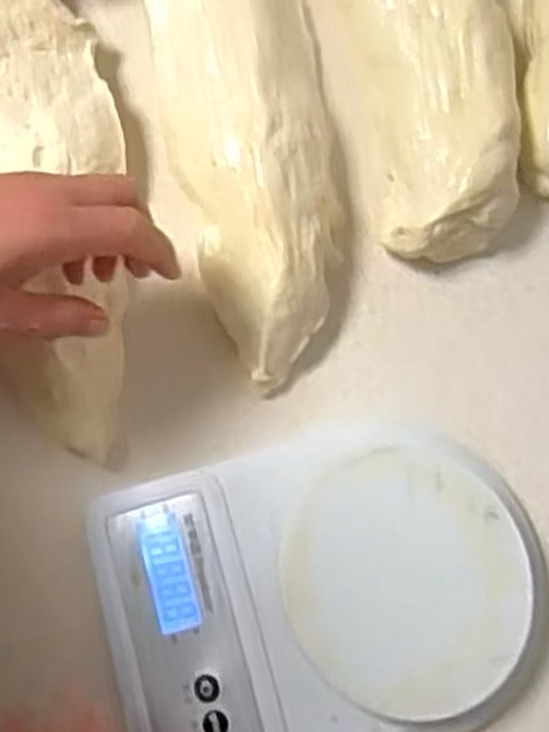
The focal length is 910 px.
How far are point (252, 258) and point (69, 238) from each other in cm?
13.0

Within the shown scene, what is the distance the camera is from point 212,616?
0.47 metres

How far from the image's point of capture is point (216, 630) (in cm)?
46.6

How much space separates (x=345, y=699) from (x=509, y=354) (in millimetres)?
194

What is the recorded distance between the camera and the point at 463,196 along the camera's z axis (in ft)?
1.59

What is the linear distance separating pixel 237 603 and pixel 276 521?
0.136 ft

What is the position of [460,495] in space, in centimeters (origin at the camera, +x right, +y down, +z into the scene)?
(8.8, 5.8, 47.4)

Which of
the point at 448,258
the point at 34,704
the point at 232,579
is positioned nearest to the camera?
the point at 34,704

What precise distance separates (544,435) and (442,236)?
117 millimetres

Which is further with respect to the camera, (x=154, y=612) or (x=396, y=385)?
(x=396, y=385)

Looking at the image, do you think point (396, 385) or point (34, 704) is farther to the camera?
point (396, 385)

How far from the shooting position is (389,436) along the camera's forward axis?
47.9 cm

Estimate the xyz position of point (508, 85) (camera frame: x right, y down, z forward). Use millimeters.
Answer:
(130, -155, 501)

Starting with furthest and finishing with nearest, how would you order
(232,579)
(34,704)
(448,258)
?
1. (448,258)
2. (232,579)
3. (34,704)

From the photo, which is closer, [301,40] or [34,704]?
[34,704]

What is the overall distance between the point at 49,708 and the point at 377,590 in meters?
0.15

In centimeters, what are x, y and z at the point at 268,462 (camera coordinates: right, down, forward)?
(-0.4, 4.6, 48.4)

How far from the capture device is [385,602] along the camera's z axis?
0.46 metres

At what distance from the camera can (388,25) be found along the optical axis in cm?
52.0

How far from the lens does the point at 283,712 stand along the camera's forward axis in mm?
460

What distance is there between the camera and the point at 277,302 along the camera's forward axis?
0.48 m

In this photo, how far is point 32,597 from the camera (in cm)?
45.4

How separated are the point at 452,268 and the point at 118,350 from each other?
19.4cm
